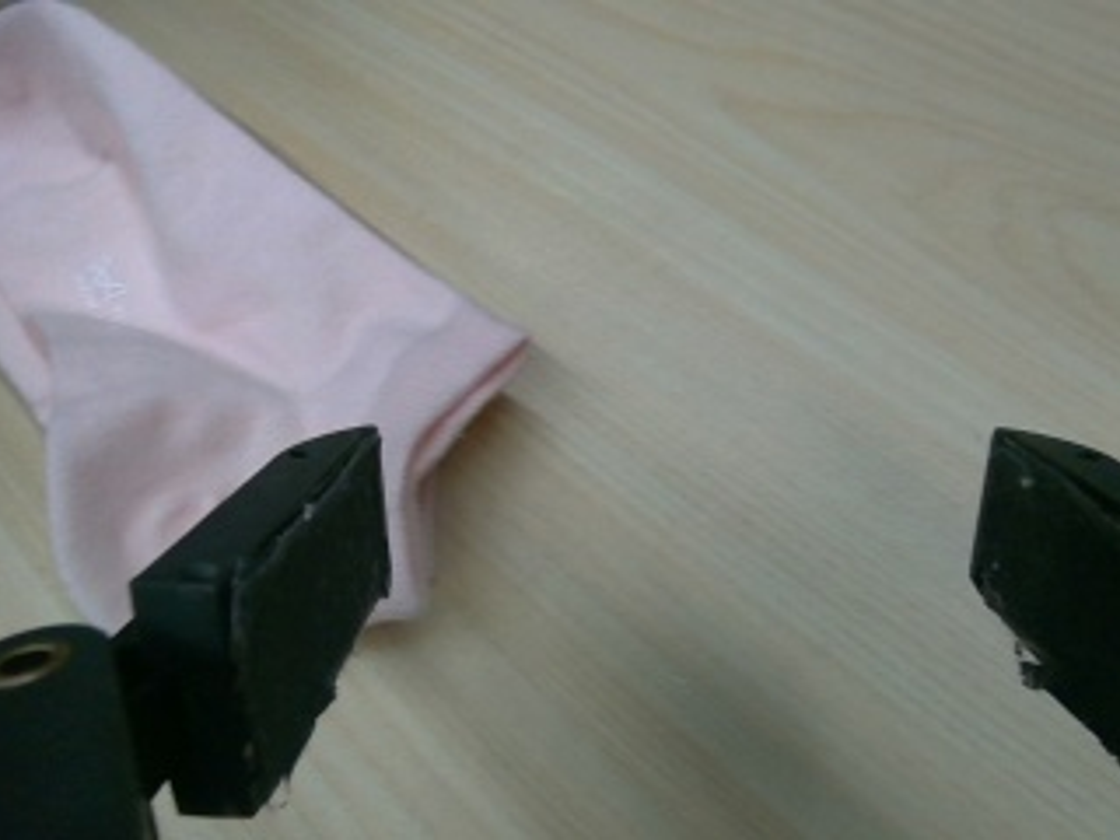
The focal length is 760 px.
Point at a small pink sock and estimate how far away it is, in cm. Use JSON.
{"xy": [204, 323], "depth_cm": 18.1}
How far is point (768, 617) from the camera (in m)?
0.150
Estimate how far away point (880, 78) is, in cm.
20.9
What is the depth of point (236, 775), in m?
0.066
